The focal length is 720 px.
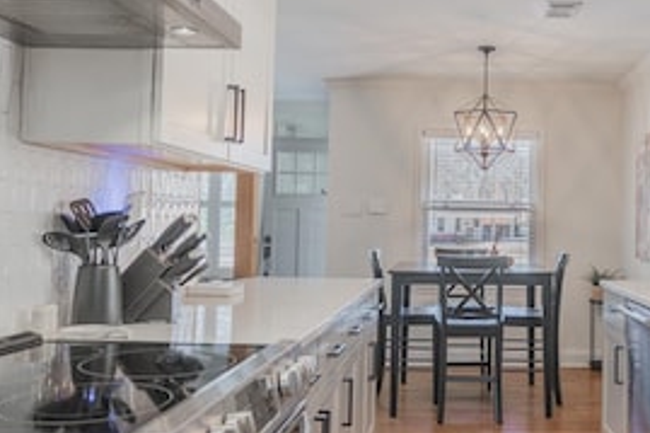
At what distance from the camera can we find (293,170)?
8.13 meters

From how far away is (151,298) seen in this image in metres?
2.17

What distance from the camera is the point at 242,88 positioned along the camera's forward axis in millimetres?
2551

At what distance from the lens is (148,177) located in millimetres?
2725

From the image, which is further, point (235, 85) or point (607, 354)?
point (607, 354)

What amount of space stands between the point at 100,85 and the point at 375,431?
275 centimetres

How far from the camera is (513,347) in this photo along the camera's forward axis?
576 centimetres

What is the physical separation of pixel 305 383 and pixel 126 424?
28.3 inches

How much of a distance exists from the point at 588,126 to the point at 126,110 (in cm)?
480

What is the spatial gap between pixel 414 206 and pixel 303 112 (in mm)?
2429

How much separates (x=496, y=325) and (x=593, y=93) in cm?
259

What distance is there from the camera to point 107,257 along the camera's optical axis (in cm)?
216

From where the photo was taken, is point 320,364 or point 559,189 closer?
point 320,364

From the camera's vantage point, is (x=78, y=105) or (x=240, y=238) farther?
(x=240, y=238)

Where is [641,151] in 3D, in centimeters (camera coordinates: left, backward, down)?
(-236, -503, -49)

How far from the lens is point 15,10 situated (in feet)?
5.68

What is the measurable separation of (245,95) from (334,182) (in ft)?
12.1

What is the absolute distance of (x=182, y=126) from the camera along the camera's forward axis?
2065 mm

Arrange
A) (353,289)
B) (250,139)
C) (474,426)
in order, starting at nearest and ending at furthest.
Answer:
(250,139), (353,289), (474,426)

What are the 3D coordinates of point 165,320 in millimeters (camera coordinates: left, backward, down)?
(419, -2153, 287)

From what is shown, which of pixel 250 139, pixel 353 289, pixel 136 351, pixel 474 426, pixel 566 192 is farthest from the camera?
pixel 566 192

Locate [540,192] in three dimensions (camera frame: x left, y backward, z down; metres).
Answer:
(-1.84, -5.92, -0.21)

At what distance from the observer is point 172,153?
6.99 feet
